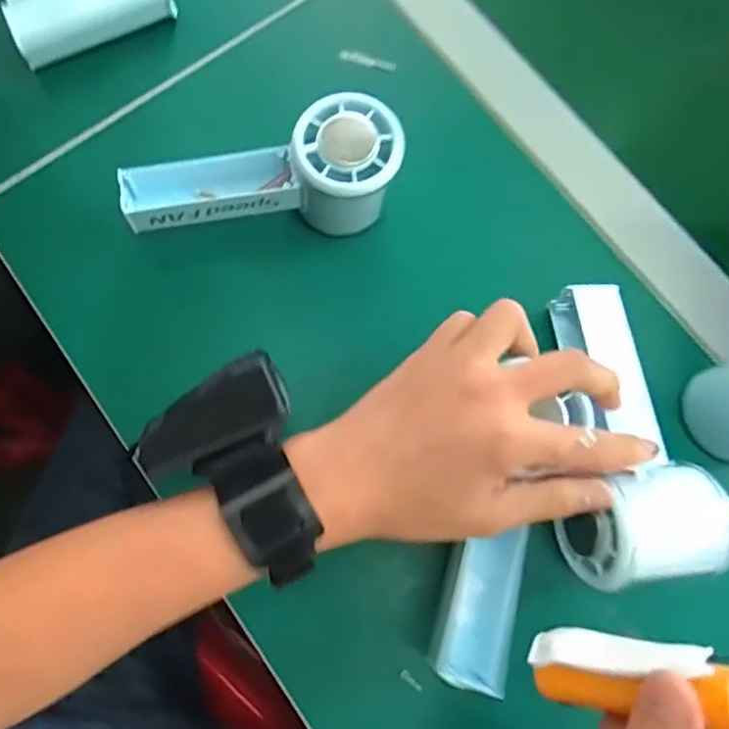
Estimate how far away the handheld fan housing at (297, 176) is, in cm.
33.3
